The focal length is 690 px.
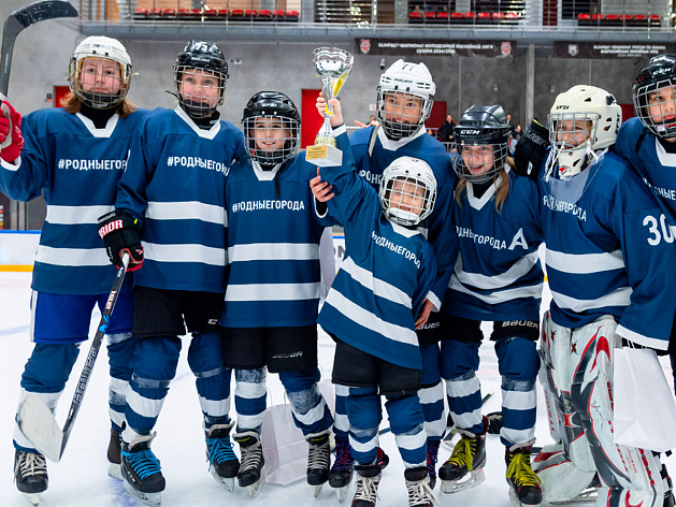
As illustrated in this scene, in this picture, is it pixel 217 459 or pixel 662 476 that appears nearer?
pixel 662 476

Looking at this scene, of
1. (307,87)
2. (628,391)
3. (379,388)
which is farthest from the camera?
(307,87)

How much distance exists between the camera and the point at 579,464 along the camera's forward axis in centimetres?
236

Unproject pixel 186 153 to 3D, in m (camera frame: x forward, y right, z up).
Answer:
(2.65, -0.57, 0.38)

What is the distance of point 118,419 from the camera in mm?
2898

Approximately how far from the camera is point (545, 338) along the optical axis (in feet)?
8.31

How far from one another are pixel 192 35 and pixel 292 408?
532 inches

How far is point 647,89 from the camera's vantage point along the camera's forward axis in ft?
7.24

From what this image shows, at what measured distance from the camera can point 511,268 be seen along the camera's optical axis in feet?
8.64

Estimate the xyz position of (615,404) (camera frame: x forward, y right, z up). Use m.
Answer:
(2.02, 0.82, -0.45)

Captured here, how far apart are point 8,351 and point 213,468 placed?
2.86m

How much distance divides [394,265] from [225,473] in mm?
1005

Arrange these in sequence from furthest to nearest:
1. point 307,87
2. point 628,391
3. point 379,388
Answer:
1. point 307,87
2. point 379,388
3. point 628,391

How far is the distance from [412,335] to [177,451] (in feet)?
4.30

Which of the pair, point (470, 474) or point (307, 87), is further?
point (307, 87)

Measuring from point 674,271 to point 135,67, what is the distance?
14.8 m

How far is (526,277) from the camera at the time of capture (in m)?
2.65

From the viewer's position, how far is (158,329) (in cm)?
259

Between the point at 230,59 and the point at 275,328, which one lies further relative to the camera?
the point at 230,59

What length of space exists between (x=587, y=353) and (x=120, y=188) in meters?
1.77

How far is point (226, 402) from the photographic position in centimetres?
274

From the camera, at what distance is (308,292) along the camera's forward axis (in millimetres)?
2666

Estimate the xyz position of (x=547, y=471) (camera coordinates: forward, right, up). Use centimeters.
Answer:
(253, 78, -81)
